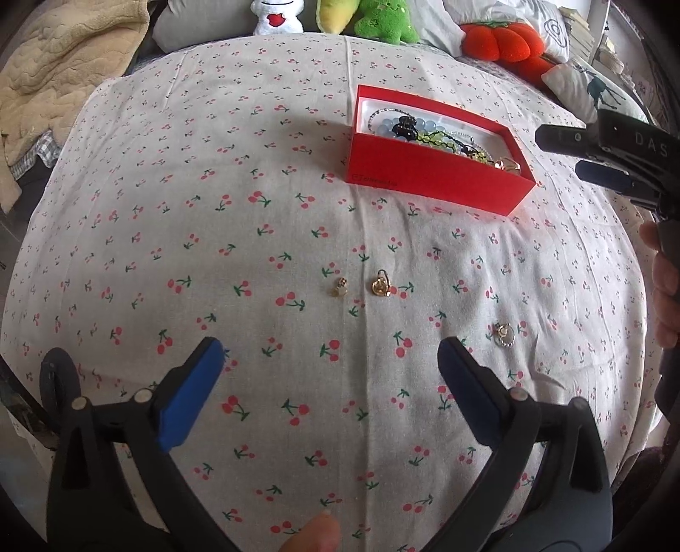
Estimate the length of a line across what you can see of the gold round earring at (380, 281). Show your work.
True size ≈ 2.0 cm
Opposite edges: (380, 269), (380, 297)
Size in the image = 297 − 269 = 28 px
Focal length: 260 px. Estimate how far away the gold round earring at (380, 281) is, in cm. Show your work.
Depth = focal length × true size ÷ size in the image = 260 × 2.0 ÷ 28 = 18.6 cm
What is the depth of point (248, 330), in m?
0.15
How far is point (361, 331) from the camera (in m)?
0.16
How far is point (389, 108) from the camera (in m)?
0.22
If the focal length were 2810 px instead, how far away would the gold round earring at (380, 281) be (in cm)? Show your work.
Depth = focal length × true size ÷ size in the image = 2810 × 2.0 ÷ 28 = 200.7 cm
